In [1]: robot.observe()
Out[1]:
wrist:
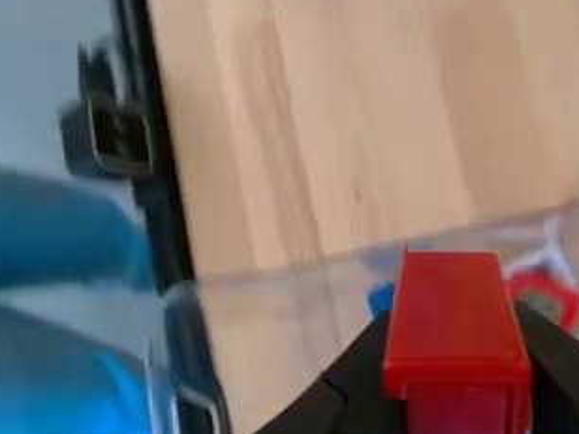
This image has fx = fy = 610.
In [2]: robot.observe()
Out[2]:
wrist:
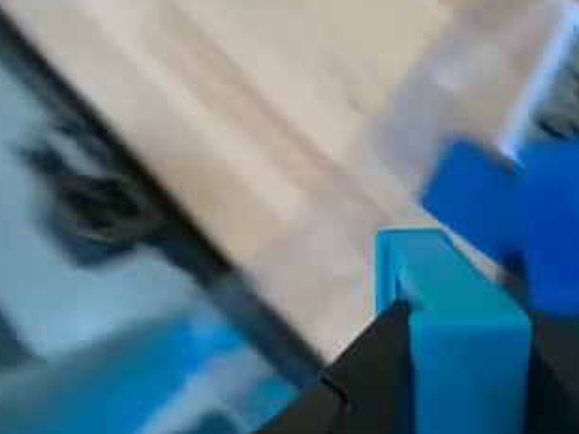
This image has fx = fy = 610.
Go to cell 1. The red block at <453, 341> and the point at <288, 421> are 21 mm apart.
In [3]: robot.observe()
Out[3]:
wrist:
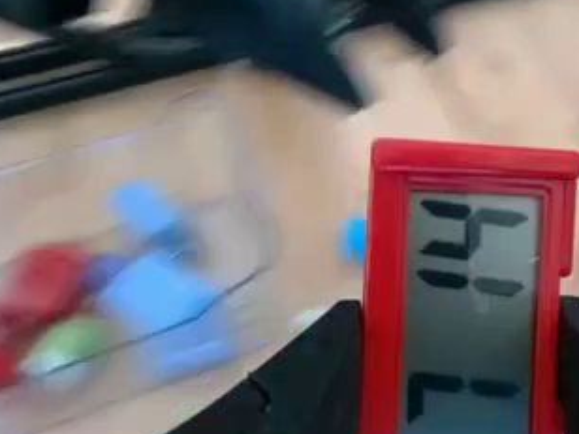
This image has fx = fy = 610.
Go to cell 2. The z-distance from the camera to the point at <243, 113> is 338 mm.
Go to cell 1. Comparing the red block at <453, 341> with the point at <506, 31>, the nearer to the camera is the red block at <453, 341>.
